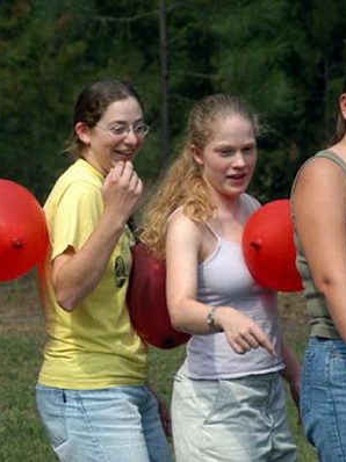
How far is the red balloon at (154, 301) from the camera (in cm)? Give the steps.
Edges: (137, 241), (173, 348)
Actual size: about 34.1 cm
Size in pixels = sqrt((173 - 137)^2 + (348 - 241)^2) = 113 px
Focal length: about 2750 px
Distance = focal length * actual size / size in pixels = 2750 * 34.1 / 113 = 829.9 cm
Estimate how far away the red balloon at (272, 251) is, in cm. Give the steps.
Edges: (269, 201), (283, 292)
Actual size: about 26.9 cm
Size in pixels = sqrt((283 - 269)^2 + (292 - 201)^2) = 92 px
Distance = focal length * actual size / size in pixels = 2750 * 26.9 / 92 = 804.1 cm
